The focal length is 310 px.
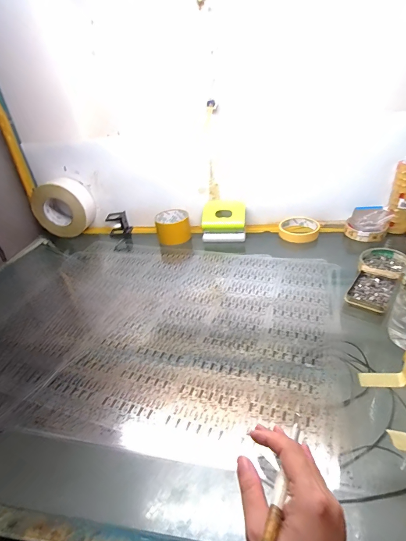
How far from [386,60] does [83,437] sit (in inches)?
41.97

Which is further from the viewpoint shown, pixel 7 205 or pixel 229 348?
pixel 7 205

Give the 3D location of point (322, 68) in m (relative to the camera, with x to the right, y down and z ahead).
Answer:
(0.315, -0.536, 0.828)

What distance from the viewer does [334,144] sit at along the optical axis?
925 mm

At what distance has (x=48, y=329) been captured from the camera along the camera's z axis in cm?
53.9

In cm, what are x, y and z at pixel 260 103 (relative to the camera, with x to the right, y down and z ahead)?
(15.7, -45.6, 85.5)

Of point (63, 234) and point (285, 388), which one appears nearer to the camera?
point (285, 388)

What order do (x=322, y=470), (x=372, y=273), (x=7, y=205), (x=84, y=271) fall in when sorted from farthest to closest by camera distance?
(x=7, y=205)
(x=84, y=271)
(x=372, y=273)
(x=322, y=470)

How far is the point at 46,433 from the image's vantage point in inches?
14.94

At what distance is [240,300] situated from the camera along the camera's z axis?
543mm

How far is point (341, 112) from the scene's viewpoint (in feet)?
2.899

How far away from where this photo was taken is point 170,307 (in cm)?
54.8

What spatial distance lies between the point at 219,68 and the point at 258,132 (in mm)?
198

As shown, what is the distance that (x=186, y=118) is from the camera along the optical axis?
85.7 cm

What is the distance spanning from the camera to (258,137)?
89.7cm

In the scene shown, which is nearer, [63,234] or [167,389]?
[167,389]

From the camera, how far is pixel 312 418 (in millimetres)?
353

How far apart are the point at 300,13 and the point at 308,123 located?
0.840 ft

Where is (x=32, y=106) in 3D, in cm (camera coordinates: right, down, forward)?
(-42.0, -40.5, 77.0)

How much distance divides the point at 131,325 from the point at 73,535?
0.276m

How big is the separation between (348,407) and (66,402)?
45.3cm

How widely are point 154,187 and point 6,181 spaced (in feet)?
2.107

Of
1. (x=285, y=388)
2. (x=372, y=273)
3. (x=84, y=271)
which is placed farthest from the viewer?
(x=84, y=271)
